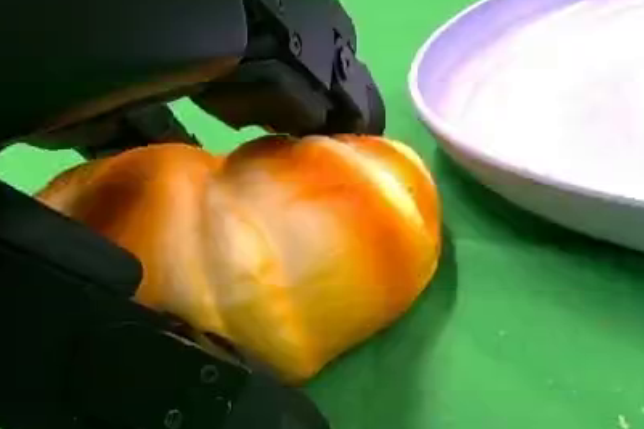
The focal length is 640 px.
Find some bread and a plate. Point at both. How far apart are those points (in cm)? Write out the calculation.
Bread: pixel (288, 248), depth ≈ 12.6 cm
Plate: pixel (595, 90), depth ≈ 20.7 cm
Gap across the image ≈ 11.6 cm
Depth gap = 20.7 - 12.6 = 8.1 cm
Total distance = √(gap across the image² + depth gap²) = √(11.6² + 8.1²) = 14.1 cm
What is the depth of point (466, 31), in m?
0.228
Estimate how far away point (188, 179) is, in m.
0.132
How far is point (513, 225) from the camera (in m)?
0.163
